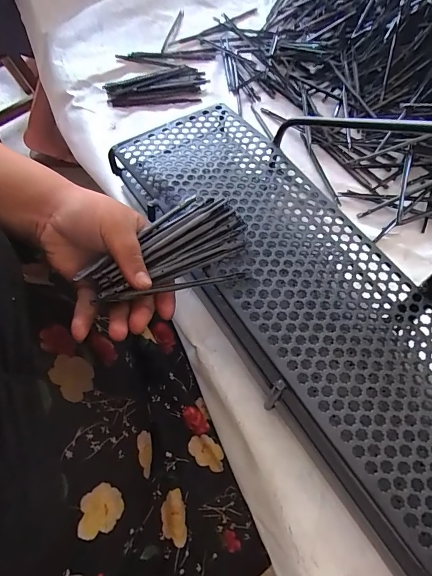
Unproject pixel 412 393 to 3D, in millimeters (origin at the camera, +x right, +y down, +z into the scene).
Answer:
(144, 77, 268)

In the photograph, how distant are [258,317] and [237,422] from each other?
0.343 ft

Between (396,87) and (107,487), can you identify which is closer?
(107,487)

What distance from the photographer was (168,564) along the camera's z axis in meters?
0.32

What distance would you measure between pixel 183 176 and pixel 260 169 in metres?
0.08

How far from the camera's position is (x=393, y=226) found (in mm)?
433

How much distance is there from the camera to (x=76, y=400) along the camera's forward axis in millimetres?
298

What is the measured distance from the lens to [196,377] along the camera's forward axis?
1.314 ft

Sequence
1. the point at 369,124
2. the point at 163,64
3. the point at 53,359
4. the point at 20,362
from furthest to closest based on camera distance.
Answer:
the point at 163,64
the point at 53,359
the point at 369,124
the point at 20,362

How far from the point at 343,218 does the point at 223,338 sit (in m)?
0.16

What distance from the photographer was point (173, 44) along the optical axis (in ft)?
1.93

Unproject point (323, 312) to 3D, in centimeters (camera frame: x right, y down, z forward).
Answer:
(8.7, 2.0, 29.6)

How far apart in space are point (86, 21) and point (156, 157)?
442 mm

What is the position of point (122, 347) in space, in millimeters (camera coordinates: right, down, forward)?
(-95, 60, 371)

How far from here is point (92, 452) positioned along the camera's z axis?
28.8 centimetres

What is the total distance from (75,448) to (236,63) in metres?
0.57

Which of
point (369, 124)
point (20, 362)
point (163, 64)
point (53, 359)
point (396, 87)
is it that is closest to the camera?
point (20, 362)

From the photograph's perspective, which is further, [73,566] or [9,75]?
[9,75]

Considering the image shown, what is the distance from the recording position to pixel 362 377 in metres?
0.27

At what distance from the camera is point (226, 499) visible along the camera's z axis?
351 millimetres

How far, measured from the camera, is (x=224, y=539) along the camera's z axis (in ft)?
1.14

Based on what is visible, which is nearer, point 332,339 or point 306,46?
point 332,339

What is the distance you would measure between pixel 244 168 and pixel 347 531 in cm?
33.5
